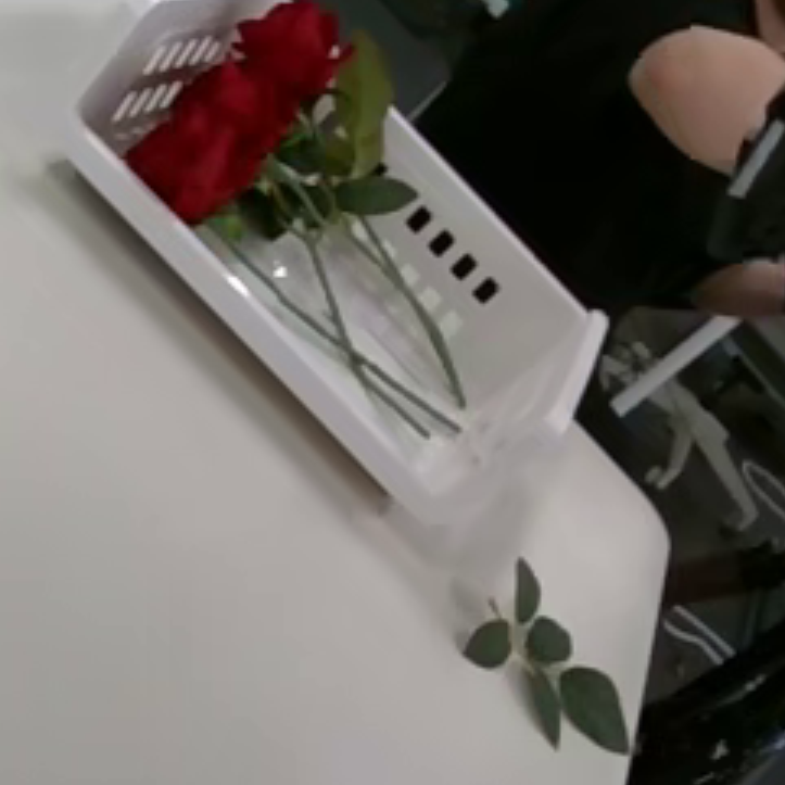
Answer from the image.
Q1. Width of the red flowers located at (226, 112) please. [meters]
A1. About 0.069 meters.

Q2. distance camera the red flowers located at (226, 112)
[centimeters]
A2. The depth is 82.7 centimeters.

